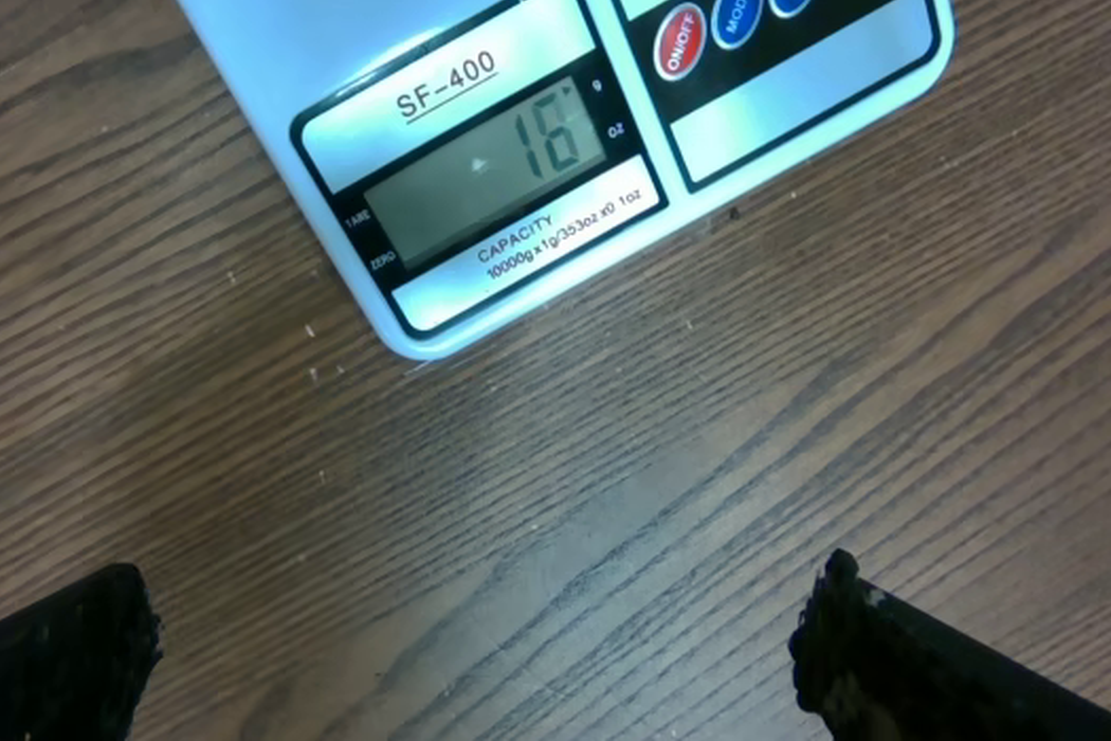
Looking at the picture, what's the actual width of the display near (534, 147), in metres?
0.019 m.

